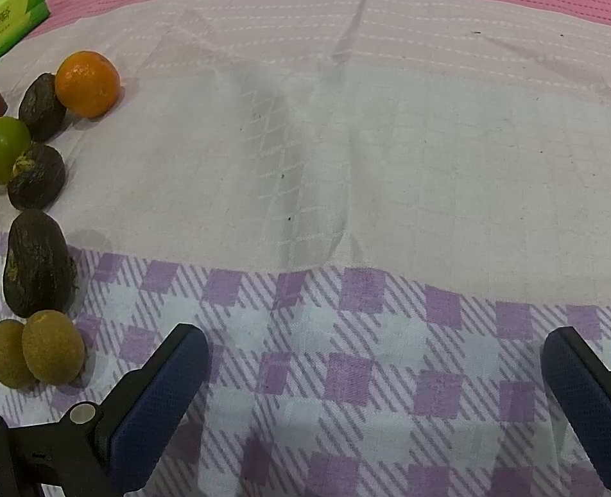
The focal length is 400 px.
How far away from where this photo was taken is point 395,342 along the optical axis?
102 mm

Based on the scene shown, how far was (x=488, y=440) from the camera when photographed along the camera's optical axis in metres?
0.091

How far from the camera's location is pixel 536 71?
0.171 m

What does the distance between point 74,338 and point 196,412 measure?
0.048 meters

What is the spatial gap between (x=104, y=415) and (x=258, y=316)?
0.061 meters

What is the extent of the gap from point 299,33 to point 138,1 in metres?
0.210

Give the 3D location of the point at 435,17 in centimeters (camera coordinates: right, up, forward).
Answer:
(7.7, 14.5, 20.7)

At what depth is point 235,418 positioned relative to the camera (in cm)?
10.7

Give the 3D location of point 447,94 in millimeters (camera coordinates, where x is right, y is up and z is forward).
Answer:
(65, 72, 166)

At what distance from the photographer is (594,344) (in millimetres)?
99

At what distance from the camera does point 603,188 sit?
0.128 meters

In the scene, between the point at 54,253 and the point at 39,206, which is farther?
the point at 39,206

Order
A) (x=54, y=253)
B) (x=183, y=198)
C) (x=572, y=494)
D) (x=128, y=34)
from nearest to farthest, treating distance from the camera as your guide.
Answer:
(x=572, y=494) → (x=54, y=253) → (x=183, y=198) → (x=128, y=34)

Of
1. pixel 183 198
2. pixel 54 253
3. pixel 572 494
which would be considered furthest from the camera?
pixel 183 198

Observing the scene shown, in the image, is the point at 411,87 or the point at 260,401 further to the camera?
the point at 411,87

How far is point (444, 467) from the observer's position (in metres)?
0.088

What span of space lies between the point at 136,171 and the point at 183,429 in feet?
0.373

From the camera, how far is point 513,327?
10.8 cm

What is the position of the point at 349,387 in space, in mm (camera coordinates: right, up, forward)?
(10, -36, 97)

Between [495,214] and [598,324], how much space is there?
0.181 feet

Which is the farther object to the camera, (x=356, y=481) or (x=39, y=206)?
(x=39, y=206)

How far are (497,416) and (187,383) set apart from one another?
0.282 feet

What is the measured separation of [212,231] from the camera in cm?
14.3
